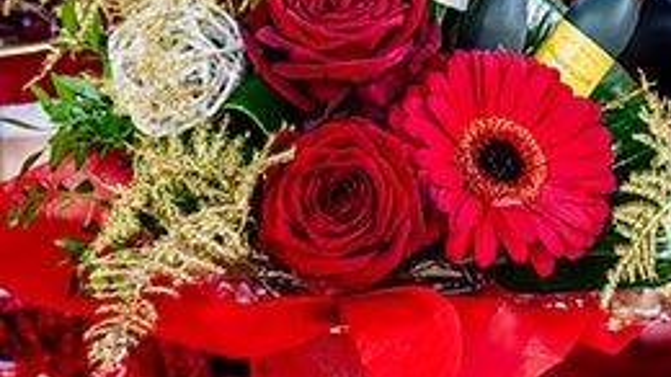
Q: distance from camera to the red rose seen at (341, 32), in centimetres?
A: 173.2 cm
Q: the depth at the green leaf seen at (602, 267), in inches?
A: 70.6 in
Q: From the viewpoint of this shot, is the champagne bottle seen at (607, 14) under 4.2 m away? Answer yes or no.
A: yes
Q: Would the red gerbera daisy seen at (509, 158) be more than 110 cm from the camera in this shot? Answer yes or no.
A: yes
